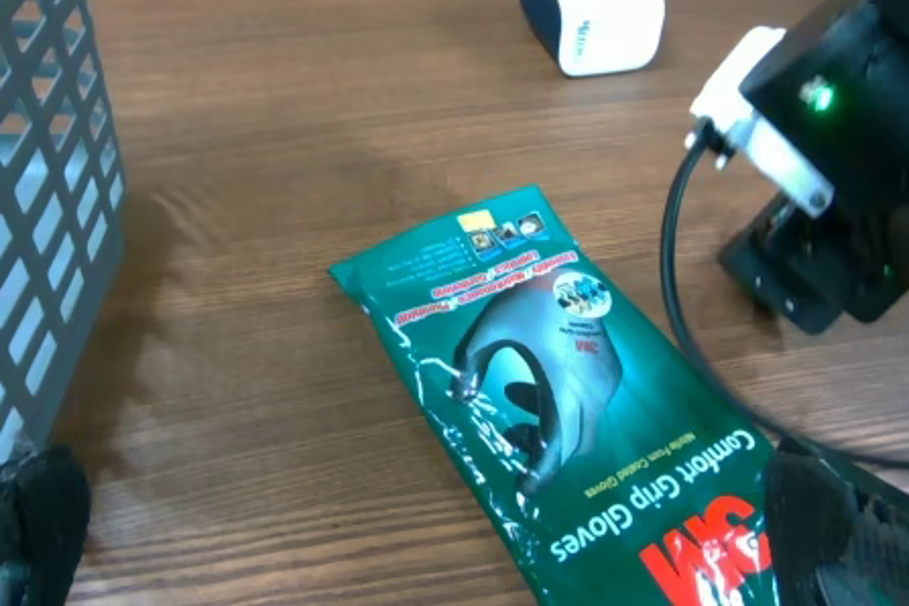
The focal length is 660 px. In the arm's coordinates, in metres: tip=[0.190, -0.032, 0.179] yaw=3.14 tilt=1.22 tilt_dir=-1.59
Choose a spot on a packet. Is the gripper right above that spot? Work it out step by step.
Packet: pixel (611, 460)
Going straight down, the gripper lands: below the image
Gap right in the image: about 0.088 m
Gap up in the image: about 0.089 m
Image right, in the arm's axes = (cos(yaw), sin(yaw)) = (cos(3.14), sin(3.14)) = (-1.000, 0.002)
Image up, in the arm's axes = (-sin(yaw), cos(yaw)) = (-0.002, -1.000)
Move = gap right * image right + gap up * image up = 0.088 * (-1.000, 0.002) + 0.089 * (-0.002, -1.000) = (-0.088, -0.089) m
Goal = tip + move = (0.190, -0.032) + (-0.088, -0.089) = (0.102, -0.121) m
Distance to move = sqrt((-0.088)^2 + (-0.089)^2) = 0.125 m
Lined up (within 0.02 m)? 0.125 >= 0.02, so no
